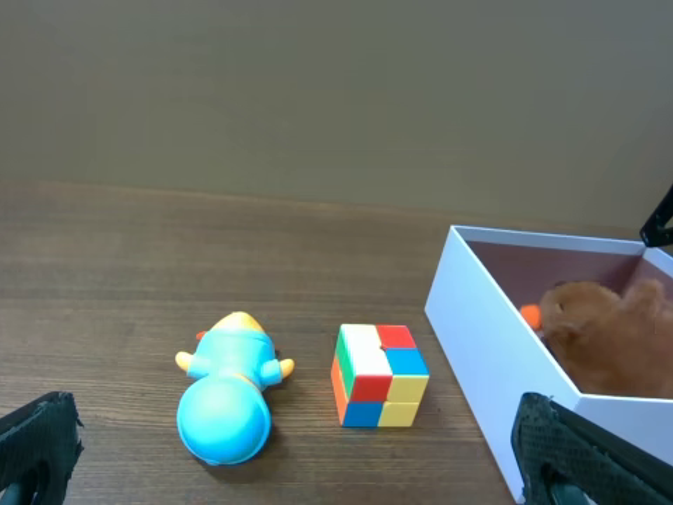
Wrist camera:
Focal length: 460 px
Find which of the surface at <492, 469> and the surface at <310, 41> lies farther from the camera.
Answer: surface at <310, 41>
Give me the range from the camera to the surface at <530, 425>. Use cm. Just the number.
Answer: 9.2
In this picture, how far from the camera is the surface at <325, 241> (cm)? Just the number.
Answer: 53.2
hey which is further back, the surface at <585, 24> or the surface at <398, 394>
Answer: surface at <585, 24>
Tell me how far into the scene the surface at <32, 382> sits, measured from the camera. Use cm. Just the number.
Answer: 28.9
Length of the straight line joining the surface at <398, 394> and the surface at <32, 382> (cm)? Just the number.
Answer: 24.4
